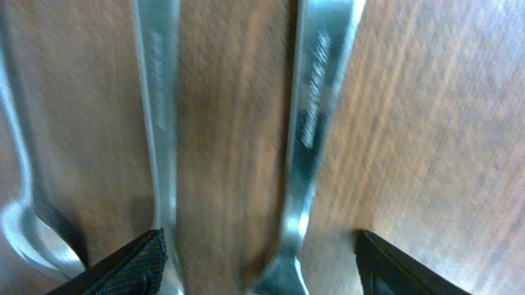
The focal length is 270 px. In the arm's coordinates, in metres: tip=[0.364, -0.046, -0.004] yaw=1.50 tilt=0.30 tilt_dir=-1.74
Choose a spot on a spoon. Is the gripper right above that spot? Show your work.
Spoon: at (43, 237)
Going straight down, the gripper lands at: (266, 229)
Offset right in the image: about -0.117 m
Offset up in the image: about -0.027 m
Image right, in the arm's axes = (cos(yaw), sin(yaw)) = (cos(1.50), sin(1.50)) = (0.071, 0.997)
Image up, in the arm's axes = (-sin(yaw), cos(yaw)) = (-0.997, 0.071)
Move = offset right * image right + offset up * image up = -0.117 * (0.071, 0.997) + (-0.027) * (-0.997, 0.071) = (0.019, -0.119) m
Target = tip + move = (0.364, -0.046) + (0.019, -0.119) = (0.383, -0.165) m
Distance to move = sqrt(0.019^2 + (-0.119)^2) = 0.121 m
Lined up (within 0.02 m)? 0.121 >= 0.02, so no
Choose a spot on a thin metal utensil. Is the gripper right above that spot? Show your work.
Thin metal utensil: at (329, 16)
Going straight down, the gripper lands at: (266, 229)
Offset right in the image: about 0.016 m
Offset up in the image: about 0.073 m
Image right, in the arm's axes = (cos(yaw), sin(yaw)) = (cos(1.50), sin(1.50)) = (0.071, 0.997)
Image up, in the arm's axes = (-sin(yaw), cos(yaw)) = (-0.997, 0.071)
Move = offset right * image right + offset up * image up = 0.016 * (0.071, 0.997) + 0.073 * (-0.997, 0.071) = (-0.072, 0.021) m
Target = tip + move = (0.364, -0.046) + (-0.072, 0.021) = (0.292, -0.025) m
Distance to move = sqrt((-0.072)^2 + 0.021^2) = 0.075 m
Lined up (within 0.02 m)? 0.075 >= 0.02, so no
